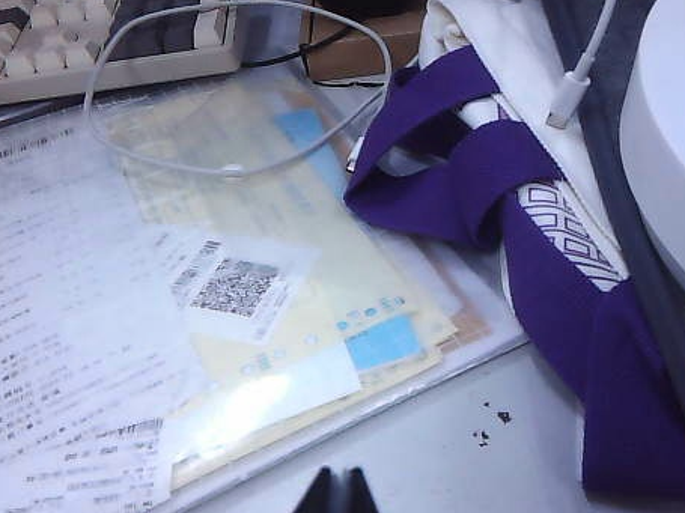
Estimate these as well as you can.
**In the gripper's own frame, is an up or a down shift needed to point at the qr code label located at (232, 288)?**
down

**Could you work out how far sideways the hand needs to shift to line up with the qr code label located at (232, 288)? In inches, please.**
2.6 inches to the left

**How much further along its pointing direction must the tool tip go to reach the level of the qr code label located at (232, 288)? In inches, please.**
6.6 inches

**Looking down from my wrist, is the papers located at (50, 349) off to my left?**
yes

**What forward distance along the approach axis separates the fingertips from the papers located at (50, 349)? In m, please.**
0.140 meters

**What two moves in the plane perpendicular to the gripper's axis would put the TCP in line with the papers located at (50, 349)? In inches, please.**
5.3 inches to the left, 4.3 inches down

